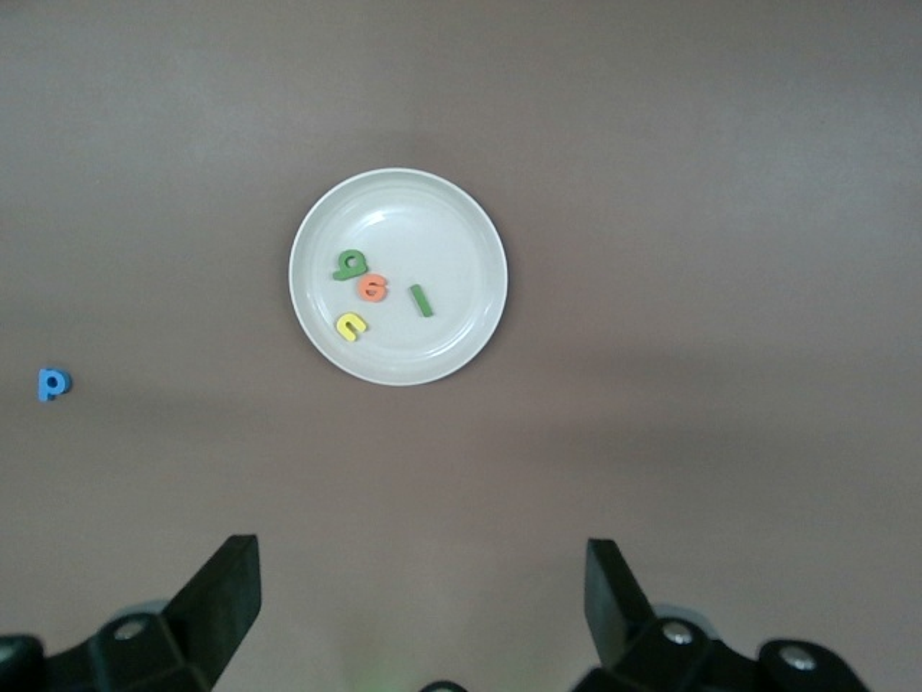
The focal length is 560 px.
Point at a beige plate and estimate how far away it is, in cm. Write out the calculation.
Pixel: (432, 231)
Edges: (288, 277), (507, 277)
Span in pixels = 507 − 288 = 219 px
Real span ≈ 19.9 cm
Distance = focal length × real span / span in pixels = 560 × 19.9 / 219 = 50.9 cm
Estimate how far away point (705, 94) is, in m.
0.499
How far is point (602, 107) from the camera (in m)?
0.500
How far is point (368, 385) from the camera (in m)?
0.557
